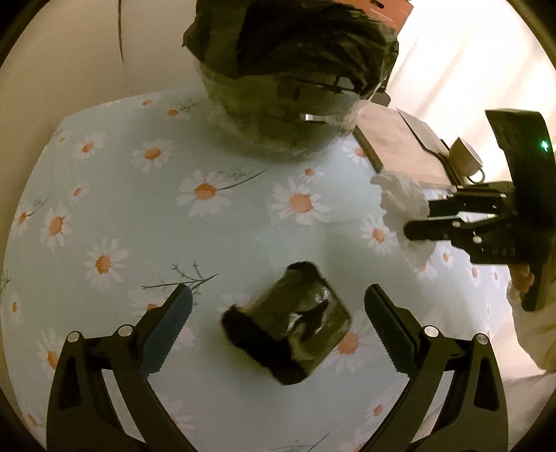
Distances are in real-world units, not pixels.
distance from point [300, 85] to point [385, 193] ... 11.9 cm.
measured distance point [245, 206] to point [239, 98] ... 10.9 cm.
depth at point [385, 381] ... 15.6 cm.
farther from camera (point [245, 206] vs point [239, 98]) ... Point [245, 206].
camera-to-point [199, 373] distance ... 13.5 cm.
